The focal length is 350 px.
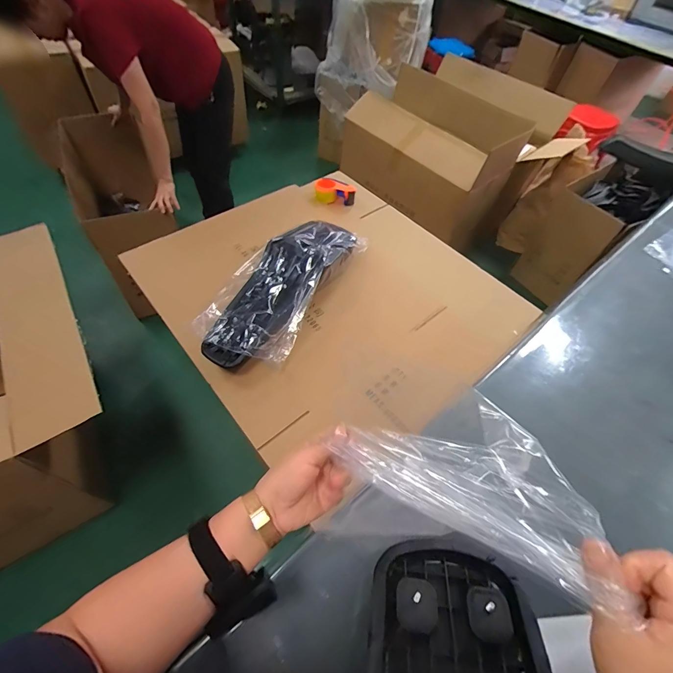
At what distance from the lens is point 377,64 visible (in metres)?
1.891

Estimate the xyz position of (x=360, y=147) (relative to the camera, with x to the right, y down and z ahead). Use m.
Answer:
(0.120, -0.937, 1.738)

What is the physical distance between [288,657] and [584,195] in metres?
2.051

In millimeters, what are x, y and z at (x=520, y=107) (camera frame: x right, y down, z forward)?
(979, -1219, 1864)

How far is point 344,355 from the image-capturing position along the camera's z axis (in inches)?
36.87

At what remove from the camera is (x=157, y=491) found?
1305 millimetres

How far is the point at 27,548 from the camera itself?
1.041 meters

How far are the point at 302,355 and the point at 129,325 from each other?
3.650 ft

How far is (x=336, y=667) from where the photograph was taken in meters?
0.420

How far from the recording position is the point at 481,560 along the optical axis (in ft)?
1.429

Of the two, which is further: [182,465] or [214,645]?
[182,465]

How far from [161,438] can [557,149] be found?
2.156 m

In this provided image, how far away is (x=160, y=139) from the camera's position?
45.45 inches

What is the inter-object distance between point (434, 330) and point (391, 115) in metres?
1.200

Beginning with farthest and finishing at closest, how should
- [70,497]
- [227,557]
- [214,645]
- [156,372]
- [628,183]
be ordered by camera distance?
[628,183]
[156,372]
[70,497]
[214,645]
[227,557]

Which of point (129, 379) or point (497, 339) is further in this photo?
point (129, 379)

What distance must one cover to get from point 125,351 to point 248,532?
1.497 metres

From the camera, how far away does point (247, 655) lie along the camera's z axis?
0.419m

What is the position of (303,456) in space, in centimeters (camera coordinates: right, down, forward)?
(-3.5, 12.8, 37.5)

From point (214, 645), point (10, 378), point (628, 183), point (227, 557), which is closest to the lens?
point (227, 557)

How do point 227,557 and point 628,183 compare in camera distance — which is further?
point 628,183

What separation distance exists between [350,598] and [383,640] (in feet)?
0.253

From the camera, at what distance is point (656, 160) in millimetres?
1666
